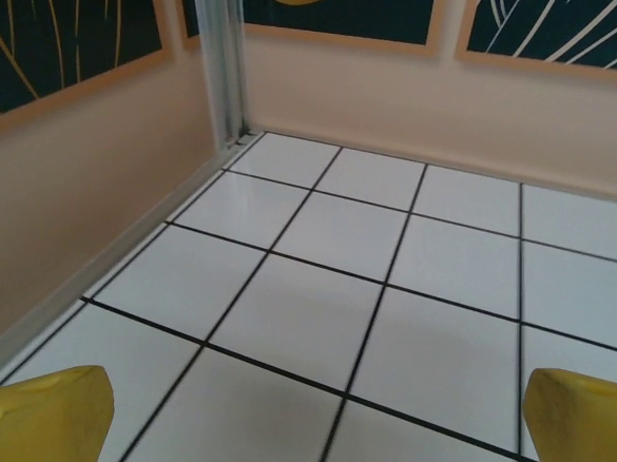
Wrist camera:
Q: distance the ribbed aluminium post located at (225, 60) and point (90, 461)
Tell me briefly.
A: The straight-line distance between the ribbed aluminium post located at (225, 60) and point (90, 461) is 19.8 in.
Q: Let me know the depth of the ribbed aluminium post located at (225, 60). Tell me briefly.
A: The ribbed aluminium post located at (225, 60) lies at roughly 20.2 in from the camera.
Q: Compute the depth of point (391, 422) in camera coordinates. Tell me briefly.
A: The depth of point (391, 422) is 9.4 in.
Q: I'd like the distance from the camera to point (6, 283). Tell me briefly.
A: From the viewpoint of this photo, point (6, 283) is 12.3 in away.
